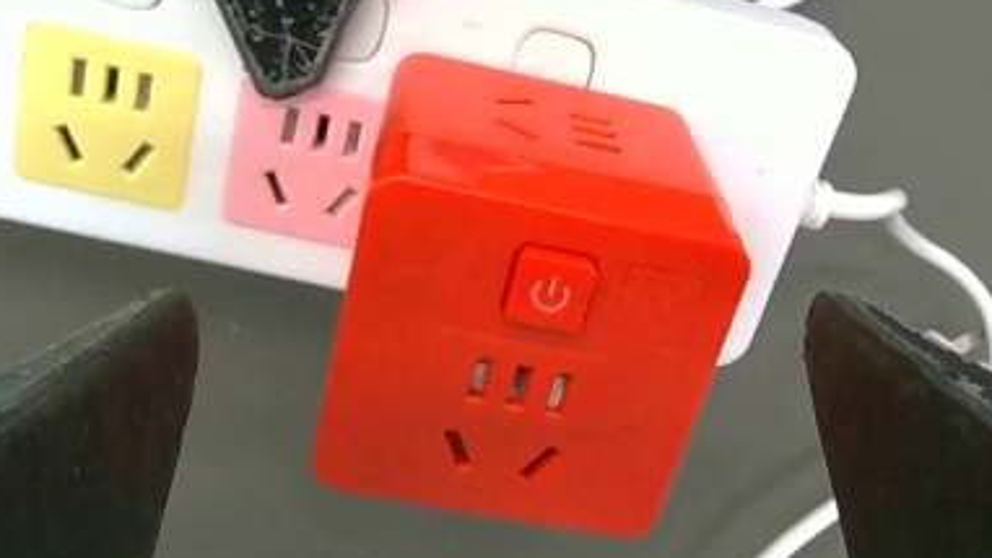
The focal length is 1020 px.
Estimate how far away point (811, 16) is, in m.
0.40
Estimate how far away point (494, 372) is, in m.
0.16
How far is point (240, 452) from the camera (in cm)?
28.8
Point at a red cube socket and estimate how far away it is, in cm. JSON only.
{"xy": [551, 266], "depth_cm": 14.7}
